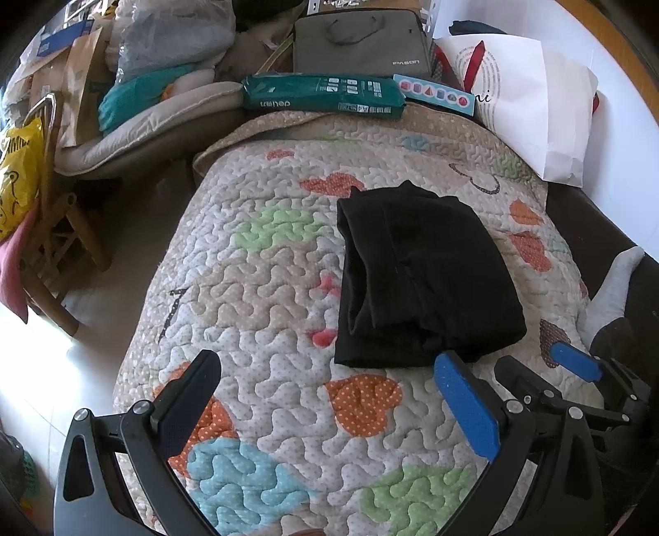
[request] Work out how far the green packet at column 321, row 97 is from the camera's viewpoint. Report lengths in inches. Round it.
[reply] about 16 in
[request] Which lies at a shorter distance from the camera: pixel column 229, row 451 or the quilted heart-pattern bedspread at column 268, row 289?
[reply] pixel column 229, row 451
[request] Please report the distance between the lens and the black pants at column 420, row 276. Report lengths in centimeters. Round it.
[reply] about 19 cm
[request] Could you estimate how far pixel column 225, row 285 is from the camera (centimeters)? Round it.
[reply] about 23 cm
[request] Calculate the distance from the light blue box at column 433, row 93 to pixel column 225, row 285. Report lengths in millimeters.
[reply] about 609 mm
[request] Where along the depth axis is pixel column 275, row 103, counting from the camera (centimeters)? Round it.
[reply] about 41 cm
